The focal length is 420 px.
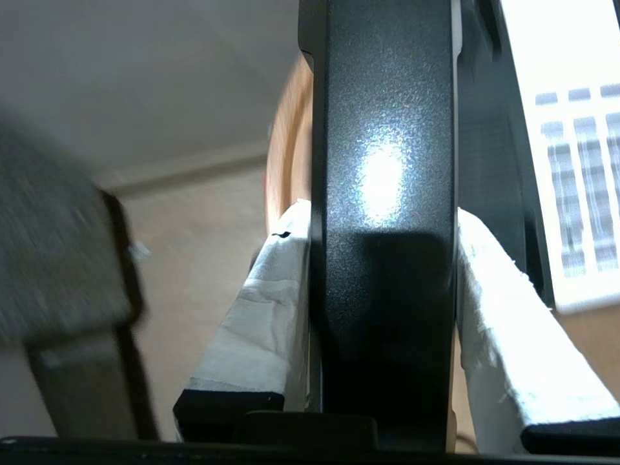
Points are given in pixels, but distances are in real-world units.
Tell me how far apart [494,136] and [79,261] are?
57.3cm

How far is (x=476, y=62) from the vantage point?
0.272 metres

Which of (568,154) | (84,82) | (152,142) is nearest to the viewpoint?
(568,154)

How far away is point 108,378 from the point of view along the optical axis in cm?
66.1

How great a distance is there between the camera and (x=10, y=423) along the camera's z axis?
0.438 meters

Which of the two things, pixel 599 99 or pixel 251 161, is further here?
pixel 251 161

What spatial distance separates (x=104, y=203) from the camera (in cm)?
76.4

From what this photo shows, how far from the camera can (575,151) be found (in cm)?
26.5

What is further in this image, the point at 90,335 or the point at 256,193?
the point at 256,193

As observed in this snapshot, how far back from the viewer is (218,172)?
2.889ft

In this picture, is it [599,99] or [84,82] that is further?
[84,82]

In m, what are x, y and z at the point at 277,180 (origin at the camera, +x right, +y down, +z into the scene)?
(-0.023, -0.037, 0.302)

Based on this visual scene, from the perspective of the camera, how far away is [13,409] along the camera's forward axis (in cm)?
44.6

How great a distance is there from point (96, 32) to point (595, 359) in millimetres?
492

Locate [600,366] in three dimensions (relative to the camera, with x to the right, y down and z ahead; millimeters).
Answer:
(198, 91, 268)

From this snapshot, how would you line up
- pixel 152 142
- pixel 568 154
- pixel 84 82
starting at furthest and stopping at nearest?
pixel 152 142 → pixel 84 82 → pixel 568 154

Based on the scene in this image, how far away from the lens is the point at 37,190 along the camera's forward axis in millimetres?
544

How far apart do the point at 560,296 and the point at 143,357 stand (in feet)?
2.545

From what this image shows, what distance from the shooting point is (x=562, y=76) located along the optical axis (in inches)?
10.65

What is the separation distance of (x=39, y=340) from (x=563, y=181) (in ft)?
1.846

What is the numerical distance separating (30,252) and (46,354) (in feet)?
0.417

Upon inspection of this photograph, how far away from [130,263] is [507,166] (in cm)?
77.4

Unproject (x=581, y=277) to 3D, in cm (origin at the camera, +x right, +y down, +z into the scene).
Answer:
(17.5, 2.9, 25.5)
